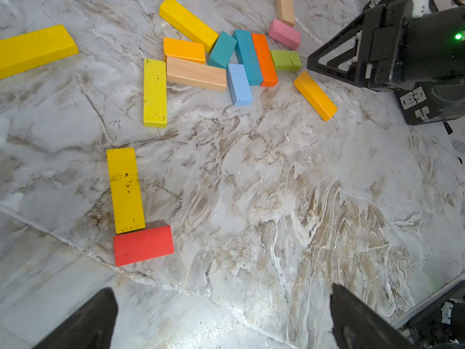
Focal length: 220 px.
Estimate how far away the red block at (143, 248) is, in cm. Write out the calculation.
True size ≈ 2.9 cm
Edges: (139, 231), (146, 259)
Size in the image = √((146 - 139)² + (259 - 231)²) = 29 px
Distance = focal length · true size / size in the image = 220 · 2.9 / 29 = 22.0 cm
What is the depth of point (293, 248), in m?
0.311
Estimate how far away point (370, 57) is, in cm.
23.5
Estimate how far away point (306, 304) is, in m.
0.297
